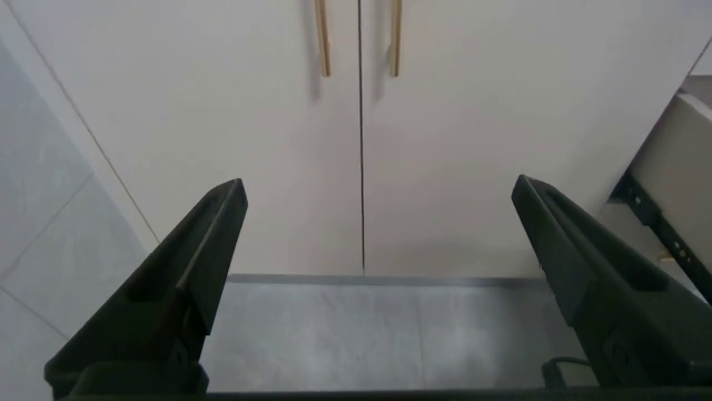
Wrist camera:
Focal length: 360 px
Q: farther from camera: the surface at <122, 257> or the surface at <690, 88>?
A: The surface at <122, 257>
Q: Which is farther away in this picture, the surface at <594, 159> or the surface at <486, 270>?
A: The surface at <486, 270>
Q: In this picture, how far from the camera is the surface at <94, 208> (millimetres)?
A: 539 mm
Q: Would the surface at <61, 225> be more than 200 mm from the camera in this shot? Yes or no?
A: Yes
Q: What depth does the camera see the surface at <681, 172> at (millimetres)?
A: 477 mm
